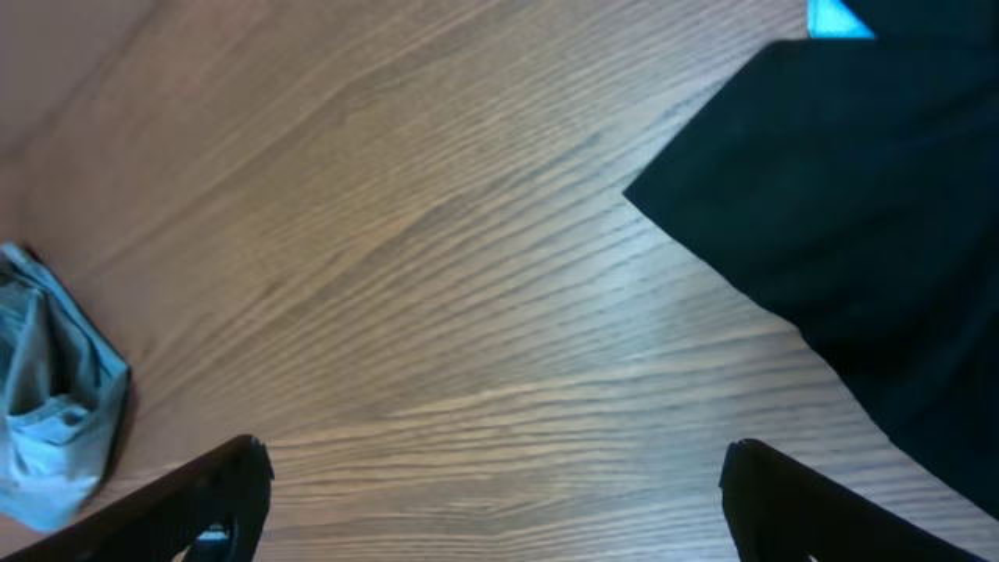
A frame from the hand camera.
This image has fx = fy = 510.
Left or right: where is the black garment at [820, 184] relative to the jaws?
[A] right [B] left
Answer: [A]
From the tips of the fingers, how far forward along the approach axis is the black garment at [820, 184]?
[A] 272 mm [B] 143 mm
Answer: [B]
In the wrist camera's image, what's the vertical gap between the black garment at [820, 184] and the gripper's pointing direction? Answer in mm.
Answer: up 18 mm
